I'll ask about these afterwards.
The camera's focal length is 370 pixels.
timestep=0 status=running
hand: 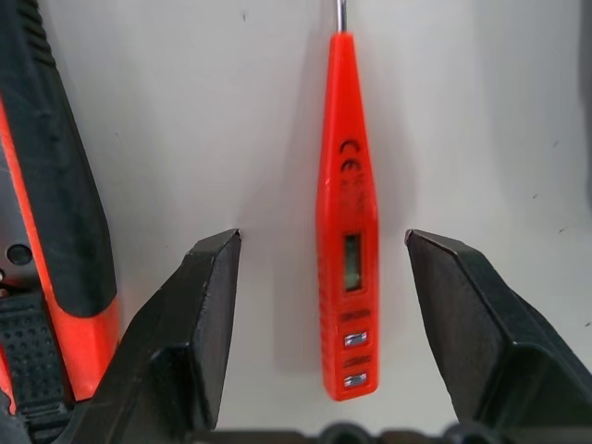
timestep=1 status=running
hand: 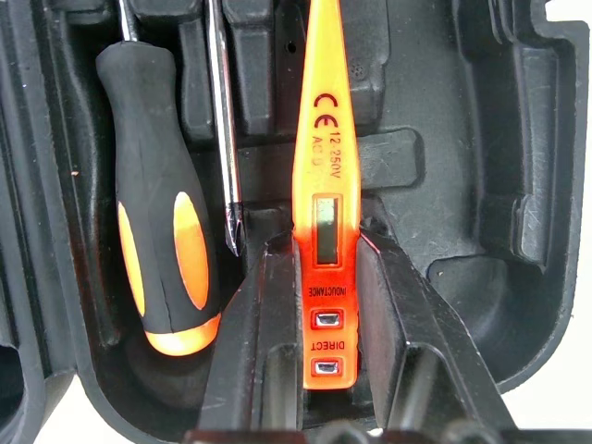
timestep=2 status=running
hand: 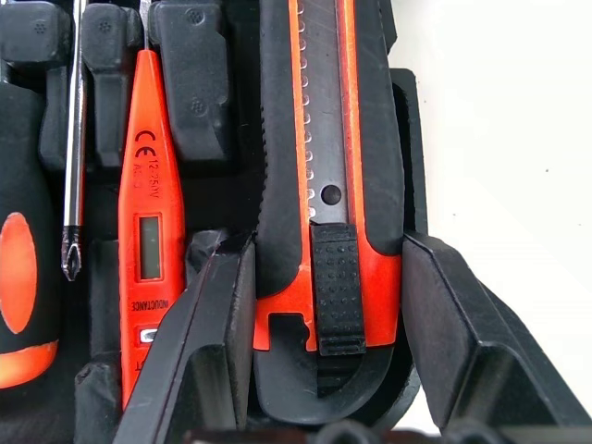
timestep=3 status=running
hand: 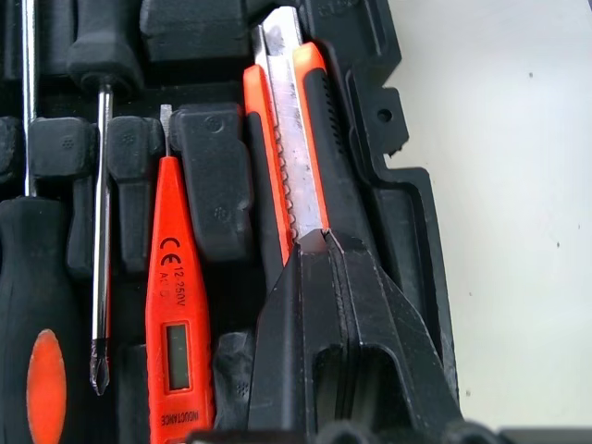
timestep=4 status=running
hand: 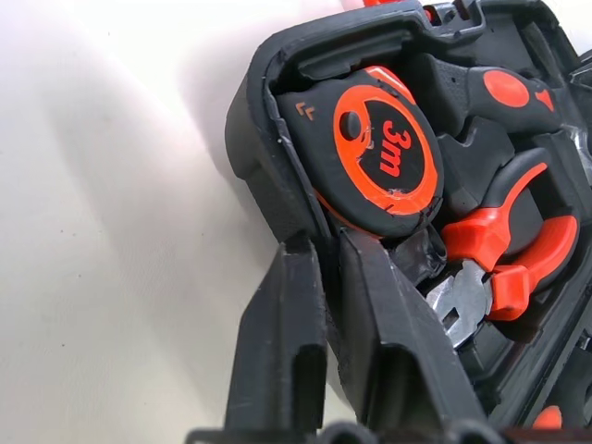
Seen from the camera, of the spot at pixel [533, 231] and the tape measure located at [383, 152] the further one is the spot at pixel [533, 231].
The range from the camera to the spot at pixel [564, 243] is 16 centimetres.
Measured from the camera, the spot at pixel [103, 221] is 10 centimetres away.
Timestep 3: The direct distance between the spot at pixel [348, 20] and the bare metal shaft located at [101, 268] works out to 11 centimetres.
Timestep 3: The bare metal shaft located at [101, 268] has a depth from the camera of 10 centimetres.
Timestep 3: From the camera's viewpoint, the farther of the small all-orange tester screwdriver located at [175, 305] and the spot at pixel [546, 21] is the spot at pixel [546, 21].
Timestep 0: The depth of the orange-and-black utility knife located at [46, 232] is 8 centimetres.
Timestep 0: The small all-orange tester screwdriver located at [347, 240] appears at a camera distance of 10 centimetres.
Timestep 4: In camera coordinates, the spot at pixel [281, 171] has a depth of 9 centimetres.
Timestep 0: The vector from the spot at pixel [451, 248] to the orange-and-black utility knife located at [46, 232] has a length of 9 centimetres.
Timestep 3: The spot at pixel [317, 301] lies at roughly 7 centimetres from the camera.
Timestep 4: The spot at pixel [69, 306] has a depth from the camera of 10 centimetres.
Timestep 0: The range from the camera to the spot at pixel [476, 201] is 11 centimetres.
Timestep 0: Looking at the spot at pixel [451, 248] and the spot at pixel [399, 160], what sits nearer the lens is the spot at pixel [451, 248].
